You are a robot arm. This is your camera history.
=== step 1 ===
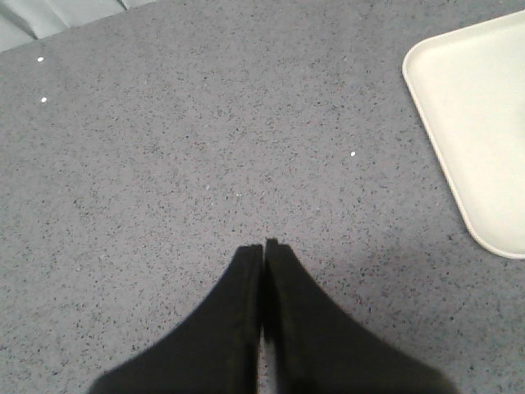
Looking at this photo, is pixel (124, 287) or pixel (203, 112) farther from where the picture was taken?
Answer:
pixel (203, 112)
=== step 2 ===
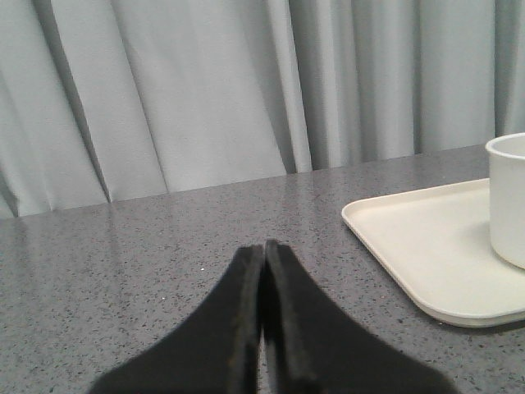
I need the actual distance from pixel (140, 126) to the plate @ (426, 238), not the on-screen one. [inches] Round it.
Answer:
17
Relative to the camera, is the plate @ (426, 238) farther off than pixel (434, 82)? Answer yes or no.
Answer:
No.
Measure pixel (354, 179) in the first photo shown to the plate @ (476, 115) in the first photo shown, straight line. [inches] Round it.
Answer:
5
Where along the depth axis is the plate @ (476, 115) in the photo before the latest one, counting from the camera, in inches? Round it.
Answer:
14
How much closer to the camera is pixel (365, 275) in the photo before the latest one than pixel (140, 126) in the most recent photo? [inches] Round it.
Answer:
11
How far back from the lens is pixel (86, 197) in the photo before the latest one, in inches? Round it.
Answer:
17
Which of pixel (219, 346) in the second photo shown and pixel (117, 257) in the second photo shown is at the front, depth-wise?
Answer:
pixel (219, 346) in the second photo shown
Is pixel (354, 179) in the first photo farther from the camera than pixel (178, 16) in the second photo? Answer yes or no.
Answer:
No.
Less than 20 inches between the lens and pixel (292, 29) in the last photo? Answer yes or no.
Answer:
No.
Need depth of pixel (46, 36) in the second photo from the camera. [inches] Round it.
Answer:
22
